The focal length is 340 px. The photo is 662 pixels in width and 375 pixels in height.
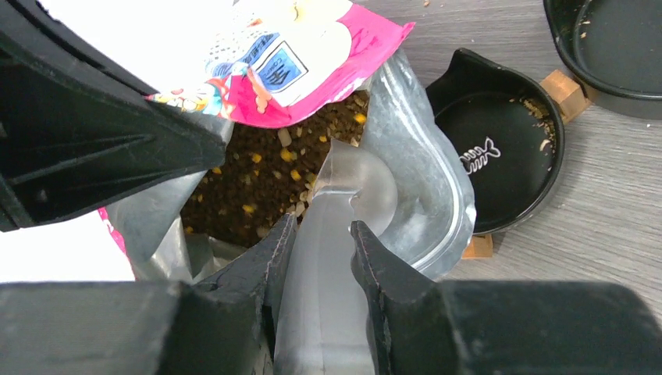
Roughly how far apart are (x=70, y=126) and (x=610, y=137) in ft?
1.013

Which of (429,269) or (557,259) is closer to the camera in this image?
(429,269)

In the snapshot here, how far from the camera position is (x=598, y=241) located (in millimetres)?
229

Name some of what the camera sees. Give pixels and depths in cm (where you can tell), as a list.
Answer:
- black bowl [500,168]: 25.5 cm
- pet food [265,176]

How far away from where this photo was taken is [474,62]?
239mm

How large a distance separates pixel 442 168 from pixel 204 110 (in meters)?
0.111

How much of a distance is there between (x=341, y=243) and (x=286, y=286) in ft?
0.114

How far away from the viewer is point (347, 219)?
14.8 cm

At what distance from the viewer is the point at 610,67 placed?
0.216 meters

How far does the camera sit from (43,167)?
0.382ft

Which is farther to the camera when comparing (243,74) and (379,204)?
(379,204)

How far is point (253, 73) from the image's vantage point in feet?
0.480

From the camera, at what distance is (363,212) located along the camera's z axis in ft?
0.549

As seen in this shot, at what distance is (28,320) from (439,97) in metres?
0.289

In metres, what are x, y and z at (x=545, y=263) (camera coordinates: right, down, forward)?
(0.157, 0.056, 0.248)

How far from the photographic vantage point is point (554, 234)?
247mm

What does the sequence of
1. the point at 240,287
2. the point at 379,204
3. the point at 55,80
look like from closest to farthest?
the point at 240,287, the point at 55,80, the point at 379,204

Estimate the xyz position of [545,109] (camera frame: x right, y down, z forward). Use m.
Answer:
(0.148, -0.055, 0.234)
